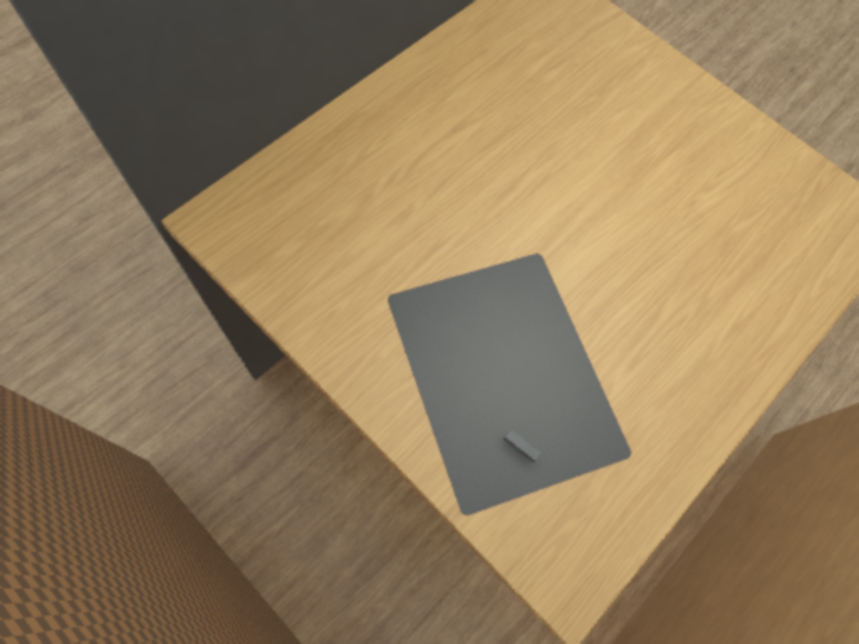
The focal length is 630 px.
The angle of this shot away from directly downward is 23°.
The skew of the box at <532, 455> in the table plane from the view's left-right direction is 38°.
